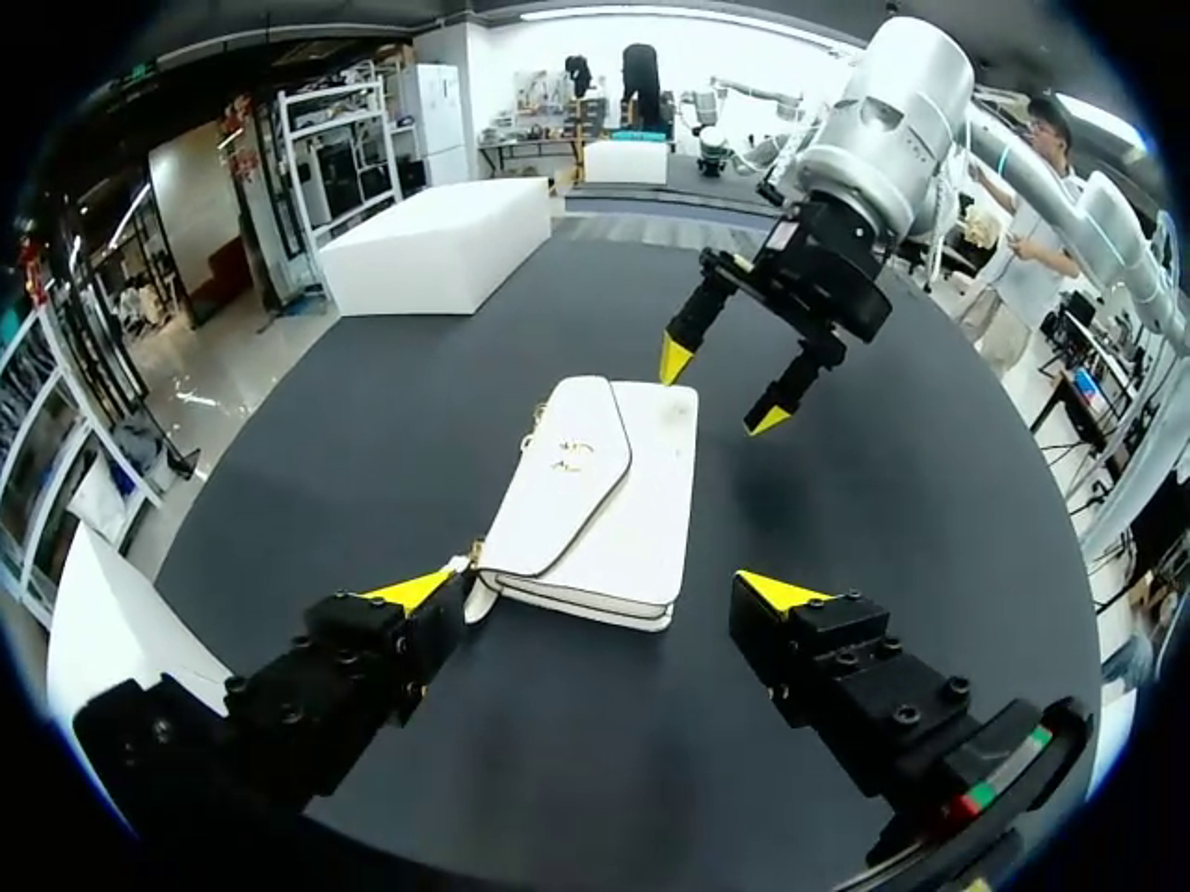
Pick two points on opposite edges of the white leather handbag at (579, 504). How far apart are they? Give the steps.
Physical size ≈ 13.0 cm
Edge pixels: (505, 496), (688, 517)
Size in the image = sqrt((688 - 505)^2 + (517 - 496)^2) = 184 px
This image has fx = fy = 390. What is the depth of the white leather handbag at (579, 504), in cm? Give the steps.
Distance = focal length * physical size / size in the image = 390 * 13.0 / 184 = 27.6 cm
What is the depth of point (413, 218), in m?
0.54
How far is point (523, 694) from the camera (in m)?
0.23
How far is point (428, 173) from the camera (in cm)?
338.8
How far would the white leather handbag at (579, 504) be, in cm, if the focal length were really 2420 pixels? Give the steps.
Distance = focal length * physical size / size in the image = 2420 * 13.0 / 184 = 171.0 cm
